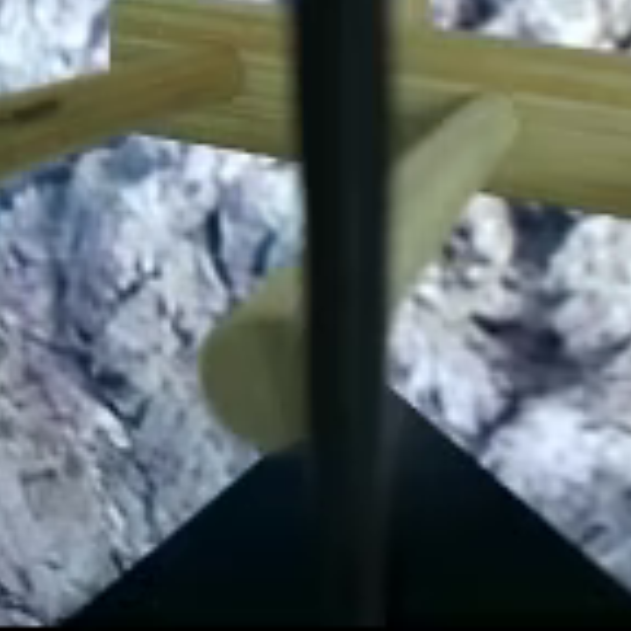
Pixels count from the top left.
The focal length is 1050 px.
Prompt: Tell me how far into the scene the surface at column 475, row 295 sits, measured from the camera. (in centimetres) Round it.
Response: Around 17 centimetres

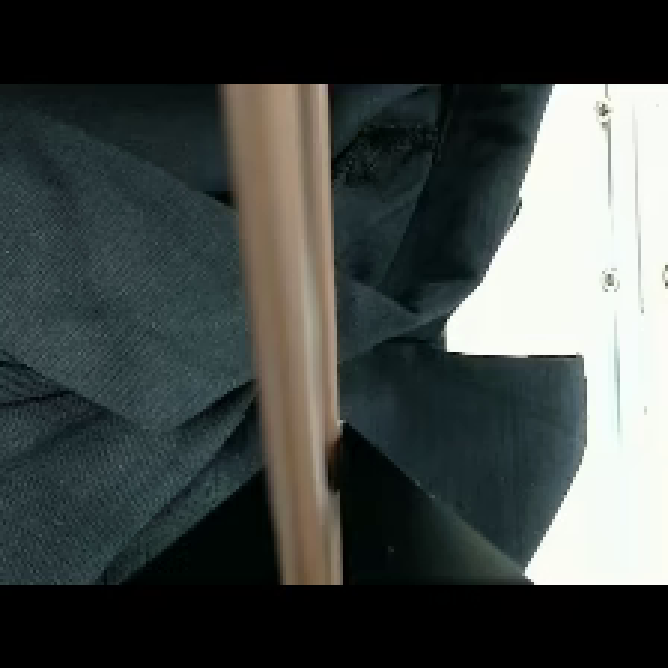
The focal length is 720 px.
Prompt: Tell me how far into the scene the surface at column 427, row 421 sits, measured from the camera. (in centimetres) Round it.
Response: Around 24 centimetres

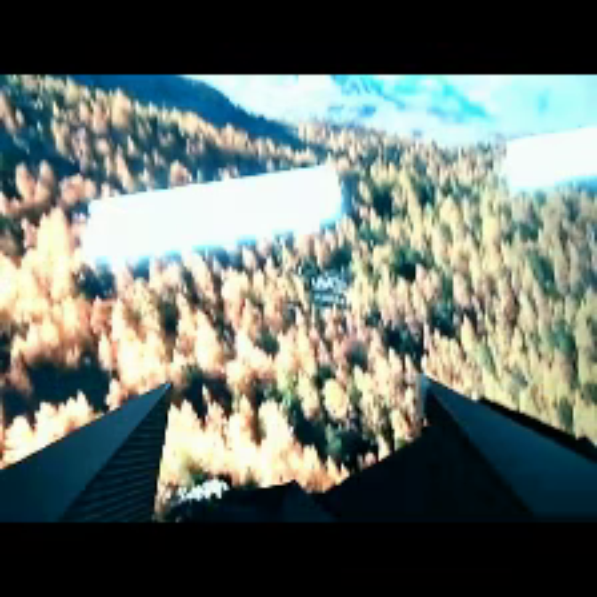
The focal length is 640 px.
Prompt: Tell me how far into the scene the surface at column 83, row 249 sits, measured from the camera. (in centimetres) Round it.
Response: Around 55 centimetres

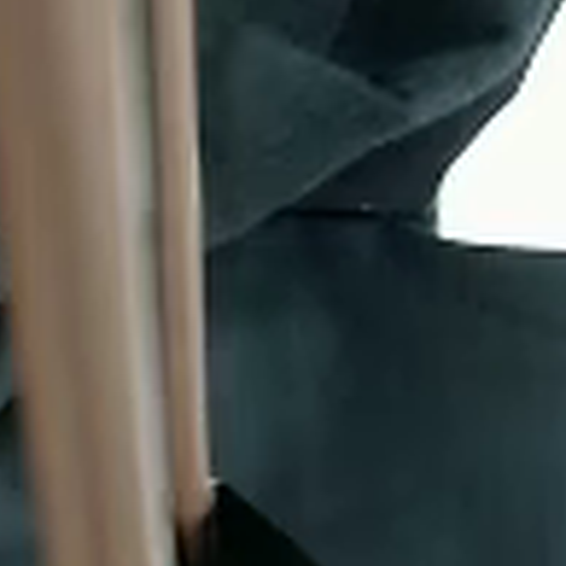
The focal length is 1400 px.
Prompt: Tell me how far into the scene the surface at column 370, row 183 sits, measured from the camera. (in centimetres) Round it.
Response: Around 24 centimetres

